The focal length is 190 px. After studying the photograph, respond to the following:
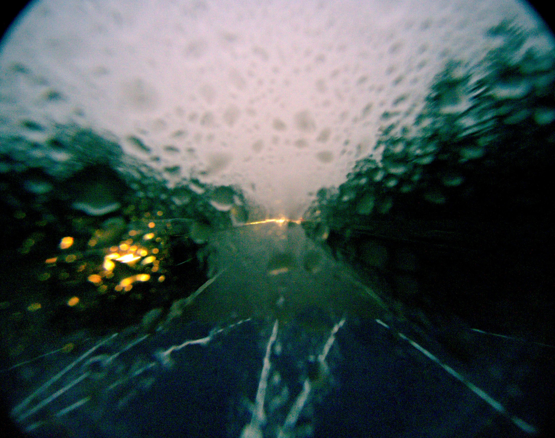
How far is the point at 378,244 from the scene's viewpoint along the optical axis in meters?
7.10

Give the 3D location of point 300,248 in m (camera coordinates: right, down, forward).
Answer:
(1.22, 1.52, 10.91)

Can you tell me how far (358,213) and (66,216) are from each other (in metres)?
79.9

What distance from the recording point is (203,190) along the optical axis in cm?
4691

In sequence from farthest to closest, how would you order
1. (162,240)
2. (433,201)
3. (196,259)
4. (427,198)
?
(427,198) → (433,201) → (162,240) → (196,259)

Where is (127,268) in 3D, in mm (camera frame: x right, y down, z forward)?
(-3028, 950, 3896)

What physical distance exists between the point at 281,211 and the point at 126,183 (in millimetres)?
43347

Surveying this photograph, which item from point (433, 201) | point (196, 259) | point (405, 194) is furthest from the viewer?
point (405, 194)

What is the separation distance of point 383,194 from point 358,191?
12495mm

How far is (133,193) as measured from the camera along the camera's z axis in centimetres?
3671

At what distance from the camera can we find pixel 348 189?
7677 cm

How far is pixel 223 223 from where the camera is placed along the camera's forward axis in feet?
152

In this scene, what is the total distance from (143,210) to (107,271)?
148ft

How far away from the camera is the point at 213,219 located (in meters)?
41.6

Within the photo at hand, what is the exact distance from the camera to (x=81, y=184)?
116 feet

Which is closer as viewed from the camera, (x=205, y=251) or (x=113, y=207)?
(x=205, y=251)

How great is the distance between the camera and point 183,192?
47.0 m

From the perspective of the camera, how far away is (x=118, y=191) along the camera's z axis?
37.6 meters

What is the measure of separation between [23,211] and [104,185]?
36.2 metres

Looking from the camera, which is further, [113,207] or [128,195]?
[113,207]

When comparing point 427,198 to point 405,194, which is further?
point 405,194

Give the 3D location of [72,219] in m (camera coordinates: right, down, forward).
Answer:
(-30.96, -0.32, 29.22)

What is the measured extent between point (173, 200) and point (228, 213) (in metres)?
29.4
